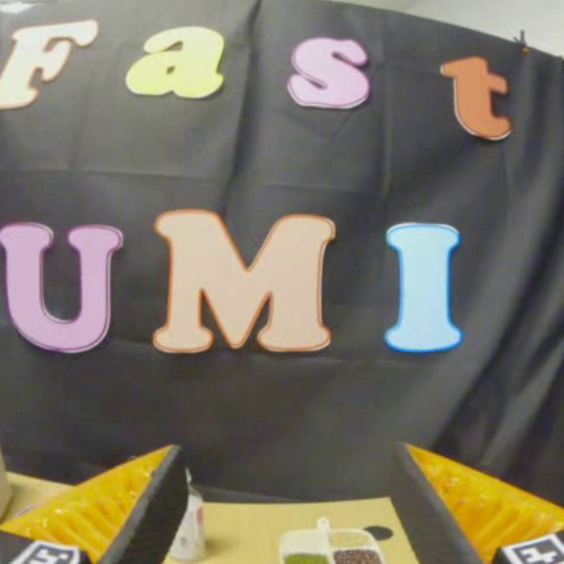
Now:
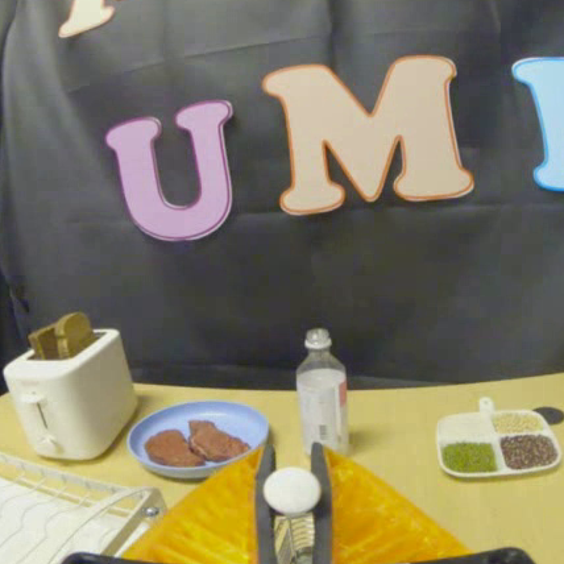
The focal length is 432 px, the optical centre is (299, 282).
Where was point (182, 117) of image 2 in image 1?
[74, 236]
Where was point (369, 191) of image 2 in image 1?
[235, 339]
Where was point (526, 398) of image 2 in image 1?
[359, 518]
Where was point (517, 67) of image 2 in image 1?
[392, 232]
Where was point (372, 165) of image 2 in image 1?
[241, 315]
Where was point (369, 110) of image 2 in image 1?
[247, 264]
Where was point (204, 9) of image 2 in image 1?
[120, 121]
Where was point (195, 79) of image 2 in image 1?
[94, 197]
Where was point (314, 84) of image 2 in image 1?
[201, 232]
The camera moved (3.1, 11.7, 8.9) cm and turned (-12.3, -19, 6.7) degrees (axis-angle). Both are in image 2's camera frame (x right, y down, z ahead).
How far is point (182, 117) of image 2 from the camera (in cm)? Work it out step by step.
In image 1: (74, 236)
Lens distortion: too large to triangulate
Depth by eye ~ 77.7 cm
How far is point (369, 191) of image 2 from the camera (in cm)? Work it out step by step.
In image 1: (235, 339)
Lens distortion: too large to triangulate
Depth by eye ~ 71.5 cm
